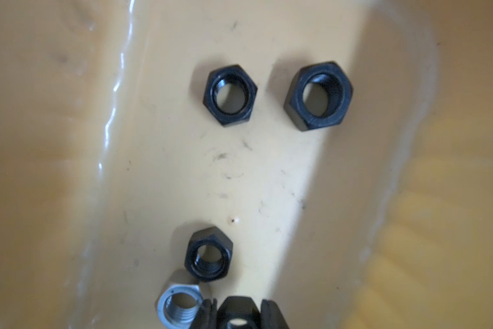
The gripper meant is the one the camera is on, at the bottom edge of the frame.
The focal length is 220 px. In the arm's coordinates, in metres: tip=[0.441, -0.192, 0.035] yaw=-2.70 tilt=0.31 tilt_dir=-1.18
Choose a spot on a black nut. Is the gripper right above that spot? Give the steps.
Black nut: at (238, 326)
Where the gripper would land: (240, 312)
Gap right in the picture ≈ -0.001 m
Gap up in the picture ≈ -0.004 m
Picture right, in the arm's axes = (cos(yaw), sin(yaw)) = (cos(-2.70), sin(-2.70)) = (-0.904, -0.427)
Picture up, in the arm's axes = (-sin(yaw), cos(yaw)) = (0.427, -0.904)
Move = gap right · picture right + gap up · picture up = -0.001 · (-0.904, -0.427) + (-0.004) · (0.427, -0.904) = (-0.001, 0.004) m
Target = tip + move = (0.441, -0.192) + (-0.001, 0.004) = (0.440, -0.188) m
Distance to move = √((-0.001)² + 0.004²) = 0.004 m
Lined up (within 0.02 m)? 0.004 < 0.02, so yes
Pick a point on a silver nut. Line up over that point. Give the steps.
Silver nut: at (179, 310)
Where the gripper would land: (240, 312)
Gap right in the picture ≈ -0.031 m
Gap up in the picture ≈ -0.009 m
Picture right, in the arm's axes = (cos(yaw), sin(yaw)) = (cos(-2.70), sin(-2.70)) = (-0.904, -0.427)
Picture up, in the arm's axes = (-sin(yaw), cos(yaw)) = (0.427, -0.904)
Move = gap right · picture right + gap up · picture up = -0.031 · (-0.904, -0.427) + (-0.009) · (0.427, -0.904) = (0.024, 0.021) m
Target = tip + move = (0.441, -0.192) + (0.024, 0.021) = (0.465, -0.171) m
Distance to move = √(0.024² + 0.021²) = 0.032 m
Lined up already (within 0.02 m)? 0.032 ≥ 0.02, so no
